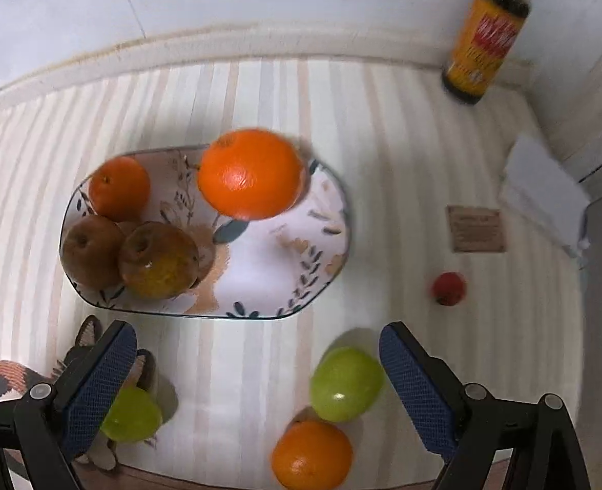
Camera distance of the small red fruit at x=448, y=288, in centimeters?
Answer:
Roughly 25.9 cm.
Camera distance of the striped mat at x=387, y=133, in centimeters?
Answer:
Roughly 32.4 cm.
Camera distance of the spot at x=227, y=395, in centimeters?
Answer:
Roughly 24.6 cm.
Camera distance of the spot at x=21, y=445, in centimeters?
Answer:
Roughly 3.8 cm.
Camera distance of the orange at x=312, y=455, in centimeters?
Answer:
Roughly 19.5 cm.
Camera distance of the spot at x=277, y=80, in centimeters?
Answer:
Roughly 34.1 cm.
